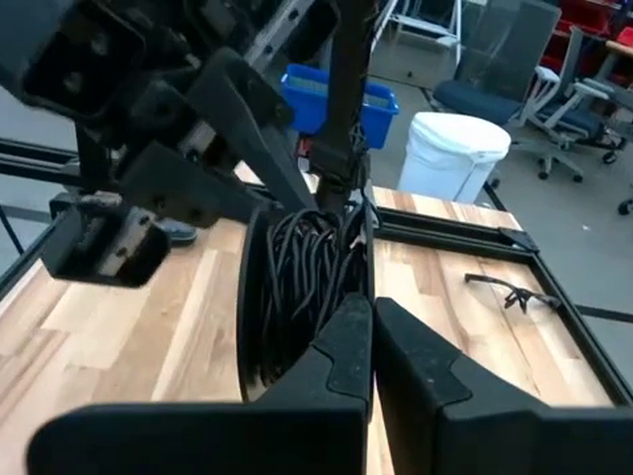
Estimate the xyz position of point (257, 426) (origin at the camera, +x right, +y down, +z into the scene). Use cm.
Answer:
(-0.5, 1.5, 3.5)

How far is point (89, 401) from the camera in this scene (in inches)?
15.43

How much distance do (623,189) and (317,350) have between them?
4236 millimetres

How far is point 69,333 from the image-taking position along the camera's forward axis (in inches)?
17.52

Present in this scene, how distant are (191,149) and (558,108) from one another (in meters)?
3.558

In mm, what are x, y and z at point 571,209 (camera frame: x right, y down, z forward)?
(1786, -198, 2905)

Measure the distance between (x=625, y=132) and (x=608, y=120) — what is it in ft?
0.637

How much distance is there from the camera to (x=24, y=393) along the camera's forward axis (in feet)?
1.267

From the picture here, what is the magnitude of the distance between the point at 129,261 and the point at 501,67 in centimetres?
300.3

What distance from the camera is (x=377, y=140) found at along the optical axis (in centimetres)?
205.7

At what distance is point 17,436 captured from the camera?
35.7 cm

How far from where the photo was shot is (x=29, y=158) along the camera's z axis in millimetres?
669

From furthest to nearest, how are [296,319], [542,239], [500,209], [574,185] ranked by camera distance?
[574,185] → [500,209] → [542,239] → [296,319]

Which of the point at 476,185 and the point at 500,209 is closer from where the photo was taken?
the point at 476,185

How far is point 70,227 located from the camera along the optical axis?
201 millimetres

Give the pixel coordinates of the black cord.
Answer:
(305, 285)

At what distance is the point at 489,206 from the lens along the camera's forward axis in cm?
265.5
